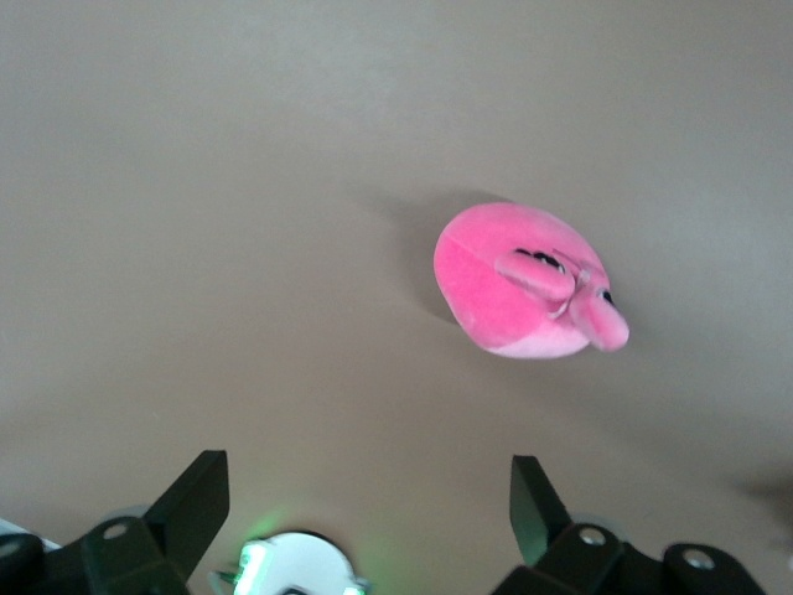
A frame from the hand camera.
Find: distance between gripper tips and the pink toy seen at 522,279.
[A] 5.5 cm
[B] 11.7 cm
[C] 24.7 cm
[C]
